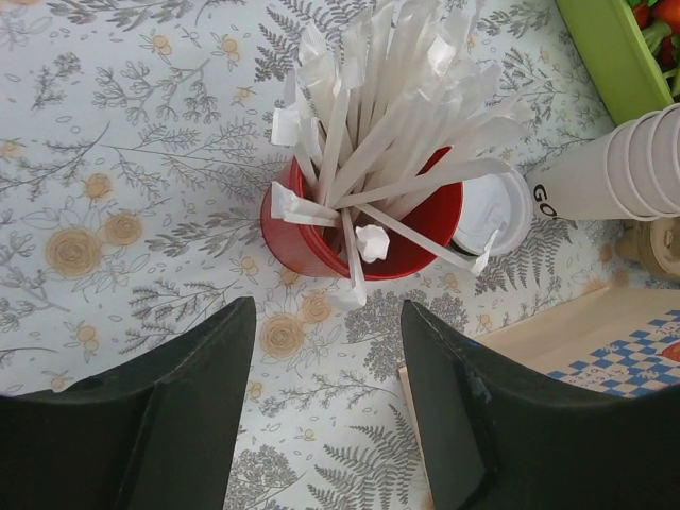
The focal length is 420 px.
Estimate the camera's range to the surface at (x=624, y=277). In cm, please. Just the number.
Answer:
49.2
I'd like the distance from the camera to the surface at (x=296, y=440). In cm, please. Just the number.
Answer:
37.5
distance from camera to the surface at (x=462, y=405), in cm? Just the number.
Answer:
8.1
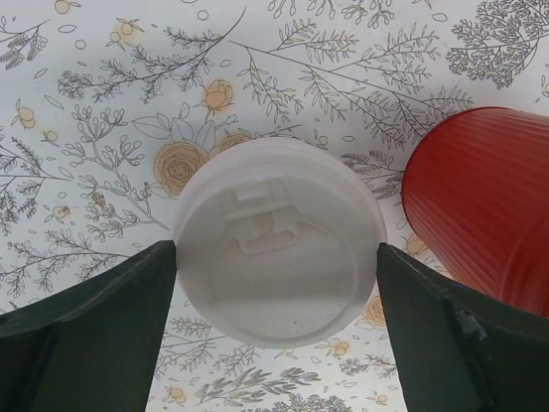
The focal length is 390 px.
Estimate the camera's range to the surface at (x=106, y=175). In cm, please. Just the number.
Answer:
27.0
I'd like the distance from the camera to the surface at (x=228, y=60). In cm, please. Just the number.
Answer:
24.3
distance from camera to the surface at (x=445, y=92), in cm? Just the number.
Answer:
24.5
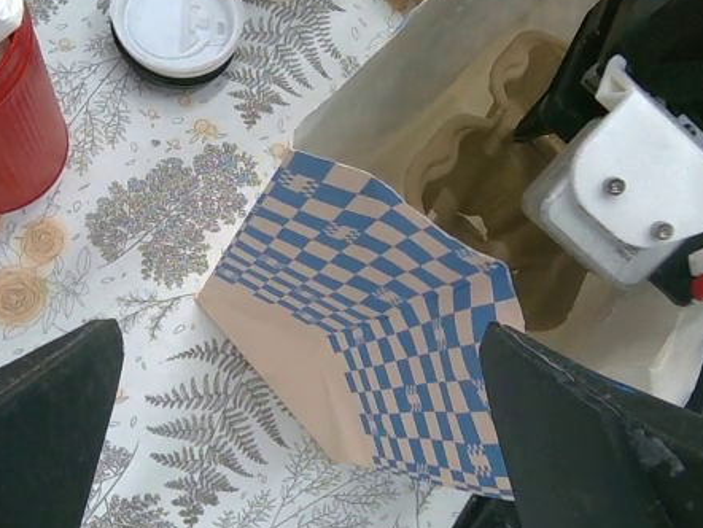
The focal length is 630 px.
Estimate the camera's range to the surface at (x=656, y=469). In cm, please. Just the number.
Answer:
7.9
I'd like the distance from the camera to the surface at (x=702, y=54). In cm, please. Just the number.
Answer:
22.4
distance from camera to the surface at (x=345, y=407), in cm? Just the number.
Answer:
40.2
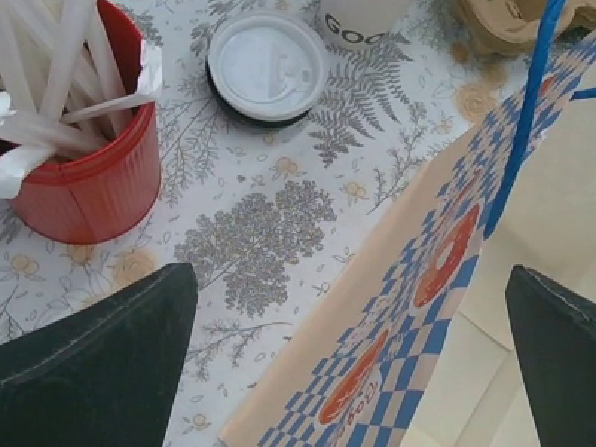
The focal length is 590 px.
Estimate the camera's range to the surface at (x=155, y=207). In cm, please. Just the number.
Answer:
44.8
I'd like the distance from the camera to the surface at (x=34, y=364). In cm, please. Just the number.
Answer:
8.7
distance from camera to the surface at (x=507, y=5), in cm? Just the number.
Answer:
54.4
